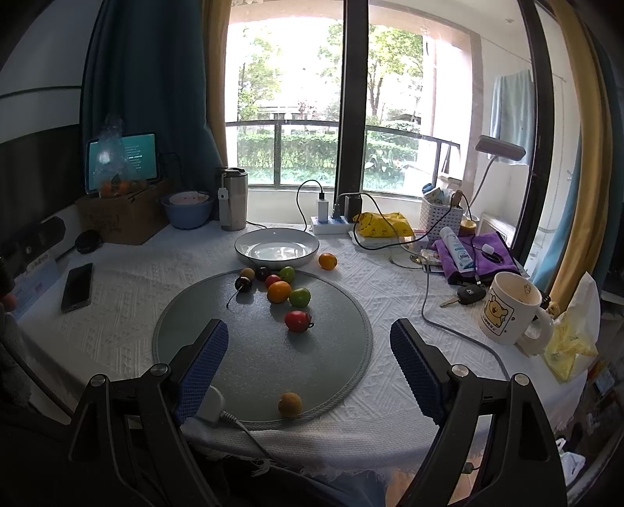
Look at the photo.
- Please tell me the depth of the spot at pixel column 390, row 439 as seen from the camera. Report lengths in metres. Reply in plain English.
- Somewhere near 0.176 m.
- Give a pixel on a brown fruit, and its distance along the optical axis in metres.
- column 289, row 403, 0.197 m
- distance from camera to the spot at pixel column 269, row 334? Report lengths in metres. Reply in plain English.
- Somewhere near 0.309 m.
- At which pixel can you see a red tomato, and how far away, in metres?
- column 298, row 320, 0.303 m
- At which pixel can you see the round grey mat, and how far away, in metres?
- column 335, row 351, 0.287 m
